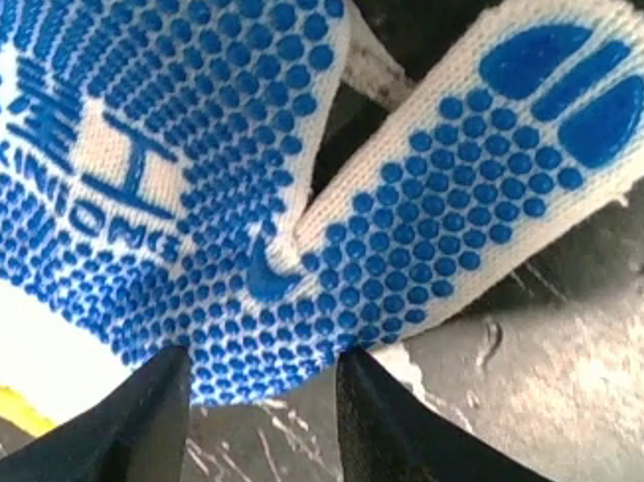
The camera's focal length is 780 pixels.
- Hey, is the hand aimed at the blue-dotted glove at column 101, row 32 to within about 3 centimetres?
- no
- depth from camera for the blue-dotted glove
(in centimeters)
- The camera is 12.1 centimetres from the blue-dotted glove.
